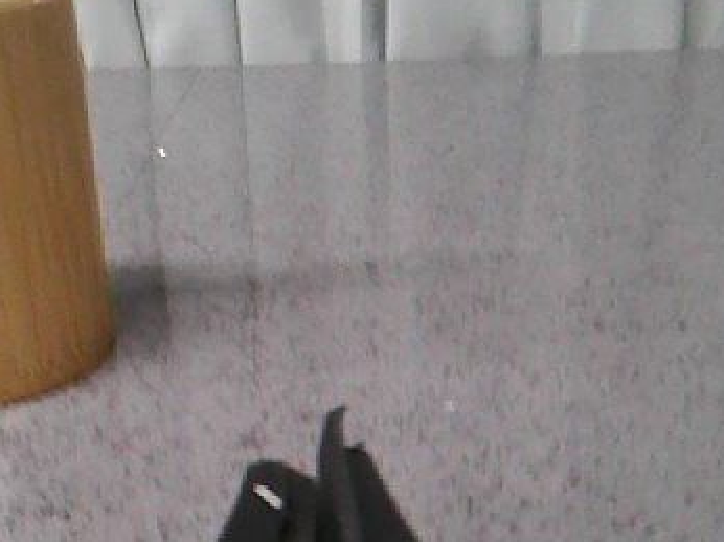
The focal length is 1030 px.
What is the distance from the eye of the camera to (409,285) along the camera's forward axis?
0.422 metres

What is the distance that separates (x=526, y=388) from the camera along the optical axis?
34.9cm

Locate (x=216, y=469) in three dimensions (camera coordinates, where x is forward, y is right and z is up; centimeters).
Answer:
(31.0, -4.4, -6.0)

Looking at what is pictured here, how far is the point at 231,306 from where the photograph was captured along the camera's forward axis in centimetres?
40.7

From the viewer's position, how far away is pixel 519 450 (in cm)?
31.7

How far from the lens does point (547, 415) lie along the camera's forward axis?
0.335 m

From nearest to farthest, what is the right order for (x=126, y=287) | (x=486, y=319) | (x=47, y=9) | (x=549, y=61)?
1. (x=47, y=9)
2. (x=486, y=319)
3. (x=126, y=287)
4. (x=549, y=61)

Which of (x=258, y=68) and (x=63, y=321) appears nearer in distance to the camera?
(x=63, y=321)

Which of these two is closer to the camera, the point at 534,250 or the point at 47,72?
the point at 47,72

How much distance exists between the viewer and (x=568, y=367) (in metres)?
0.362

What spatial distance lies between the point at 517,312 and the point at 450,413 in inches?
3.00

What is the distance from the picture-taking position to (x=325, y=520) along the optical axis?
0.319 ft

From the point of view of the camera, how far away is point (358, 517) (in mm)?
97

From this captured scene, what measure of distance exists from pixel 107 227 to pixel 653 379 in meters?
0.263

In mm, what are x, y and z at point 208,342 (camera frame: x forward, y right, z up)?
(382, -58, -27)

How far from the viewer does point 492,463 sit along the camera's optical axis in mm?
312

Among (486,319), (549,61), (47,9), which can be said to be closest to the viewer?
(47,9)

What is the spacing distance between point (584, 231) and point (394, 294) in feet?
0.346

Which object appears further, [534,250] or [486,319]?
[534,250]

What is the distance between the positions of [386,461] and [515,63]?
493 mm

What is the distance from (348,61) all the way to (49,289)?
0.471 metres

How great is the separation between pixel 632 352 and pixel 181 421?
0.159 metres

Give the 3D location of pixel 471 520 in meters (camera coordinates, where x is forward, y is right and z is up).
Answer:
(0.288, 0.030, -0.068)
